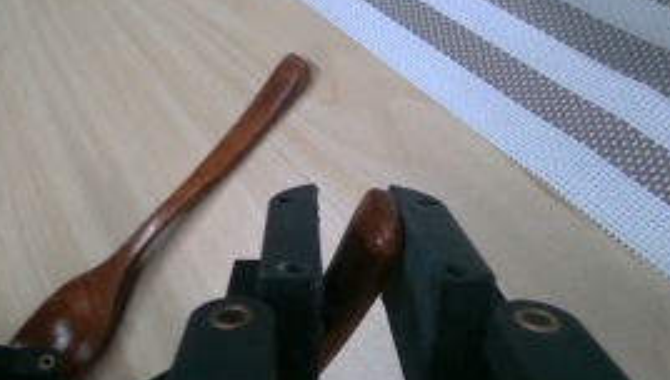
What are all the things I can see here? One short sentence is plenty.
There's a brown spoon, a black gripper around another brown handle, and a striped mat on a pale tabletop.

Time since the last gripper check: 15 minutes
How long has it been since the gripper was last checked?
It has been 15 minutes since the last gripper check.

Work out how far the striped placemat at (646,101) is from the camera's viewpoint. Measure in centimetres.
15.4 centimetres.

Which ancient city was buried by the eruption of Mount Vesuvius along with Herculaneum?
Pompeii was buried along with Herculaneum when Vesuvius erupted in AD 79.

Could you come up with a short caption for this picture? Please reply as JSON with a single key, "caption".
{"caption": "A black gripper closes around a brown handle beside a wooden spoon on a tabletop"}

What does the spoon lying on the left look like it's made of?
Dark, glossy wood

